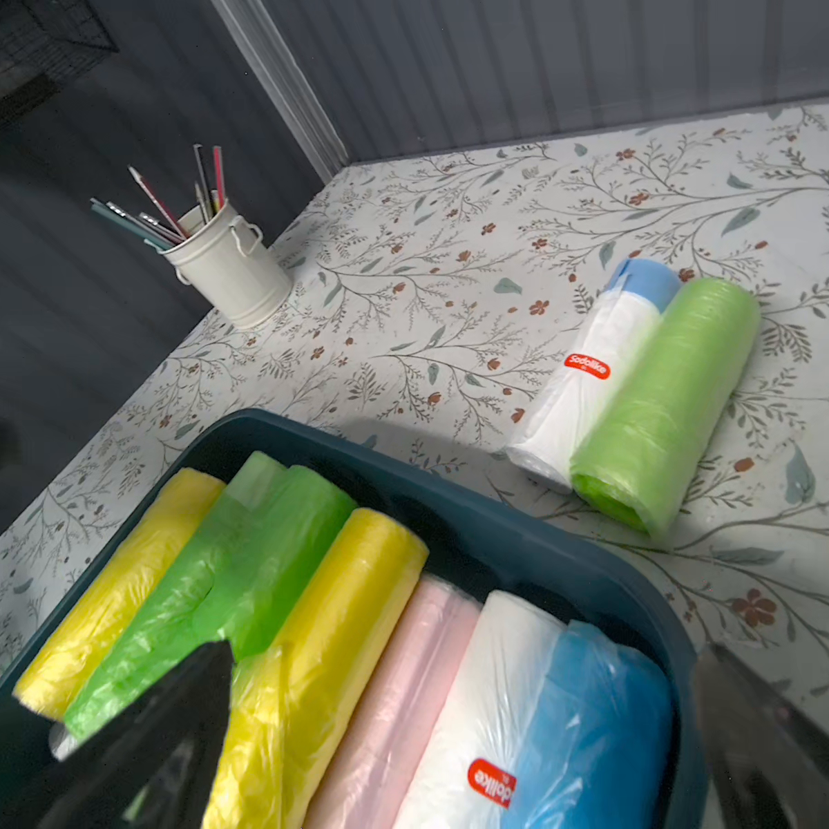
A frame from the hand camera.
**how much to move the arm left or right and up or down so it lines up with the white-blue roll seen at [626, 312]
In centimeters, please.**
right by 9.4 and up by 1.1

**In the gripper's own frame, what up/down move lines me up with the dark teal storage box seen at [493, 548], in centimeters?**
down by 7.2

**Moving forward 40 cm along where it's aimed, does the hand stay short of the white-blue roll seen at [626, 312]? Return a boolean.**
false

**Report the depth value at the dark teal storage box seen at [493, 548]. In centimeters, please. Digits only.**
22.9

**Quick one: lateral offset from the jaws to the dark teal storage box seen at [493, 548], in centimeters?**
right by 1.2

